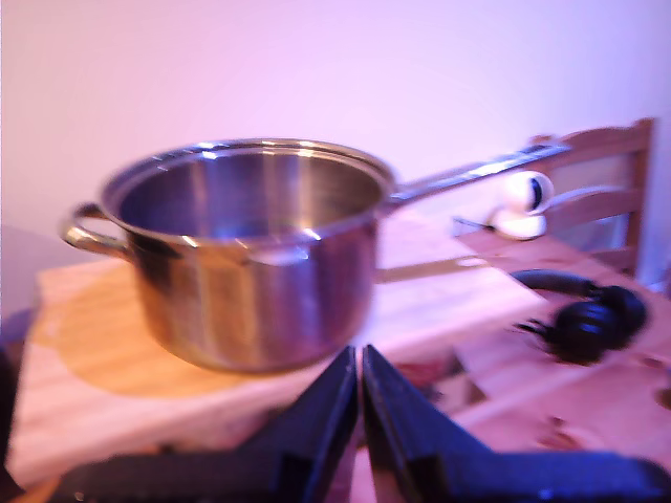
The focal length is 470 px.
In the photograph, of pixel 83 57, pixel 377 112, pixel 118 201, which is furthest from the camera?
pixel 377 112

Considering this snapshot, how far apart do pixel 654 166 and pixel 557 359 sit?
67.7cm

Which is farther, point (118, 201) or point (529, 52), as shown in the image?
point (529, 52)

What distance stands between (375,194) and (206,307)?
0.18 meters

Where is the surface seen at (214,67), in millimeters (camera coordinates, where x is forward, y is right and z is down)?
(582, -162, -237)

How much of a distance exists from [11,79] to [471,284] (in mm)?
526

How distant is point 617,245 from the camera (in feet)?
3.62

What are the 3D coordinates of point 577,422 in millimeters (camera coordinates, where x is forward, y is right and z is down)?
(504, 242, 171)

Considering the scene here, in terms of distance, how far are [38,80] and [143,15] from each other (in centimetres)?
13.2

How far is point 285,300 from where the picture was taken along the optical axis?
1.080ft

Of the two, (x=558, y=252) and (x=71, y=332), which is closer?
(x=71, y=332)

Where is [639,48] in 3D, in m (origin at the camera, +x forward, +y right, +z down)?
(0.902, 0.553, -0.404)

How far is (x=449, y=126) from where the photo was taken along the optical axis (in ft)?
2.58

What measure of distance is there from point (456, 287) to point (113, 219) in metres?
0.32

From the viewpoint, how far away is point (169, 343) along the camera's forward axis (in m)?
0.37

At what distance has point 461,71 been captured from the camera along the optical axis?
0.75m

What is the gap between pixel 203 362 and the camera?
362 millimetres

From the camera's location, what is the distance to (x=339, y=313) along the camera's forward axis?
36.5 cm

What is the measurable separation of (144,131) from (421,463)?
60.1 centimetres

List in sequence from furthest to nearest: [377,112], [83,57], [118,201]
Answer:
[377,112], [83,57], [118,201]

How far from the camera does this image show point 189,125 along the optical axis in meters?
0.60

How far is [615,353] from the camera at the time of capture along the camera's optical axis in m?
0.60
